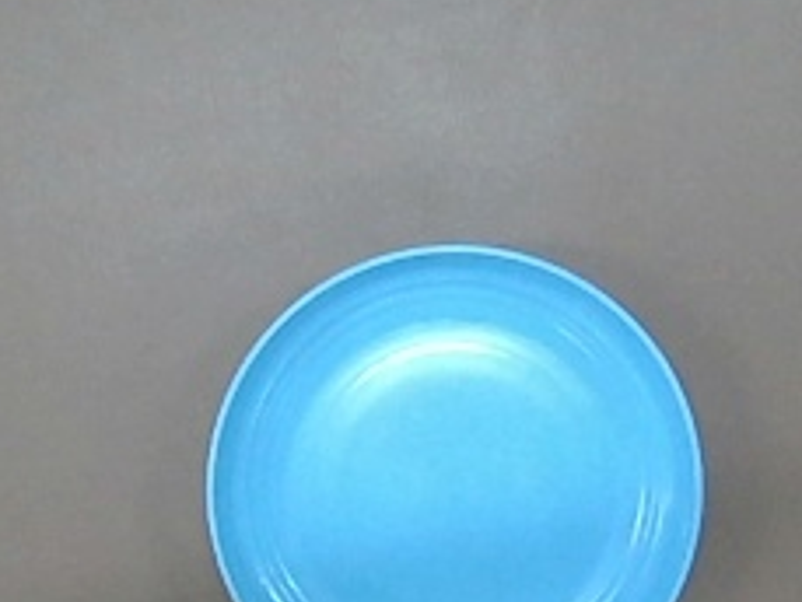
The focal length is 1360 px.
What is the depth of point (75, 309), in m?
0.560
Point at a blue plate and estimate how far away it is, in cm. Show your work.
Pixel: (453, 456)
Endpoints: (208, 490), (702, 490)
Span in the image = 702 - 208 = 494 px
True span ≈ 19.7 cm
Distance from the camera = focal length × true span / span in the image = 1360 × 19.7 / 494 = 54.2 cm
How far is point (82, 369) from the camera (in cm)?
56.3
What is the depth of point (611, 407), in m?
0.553
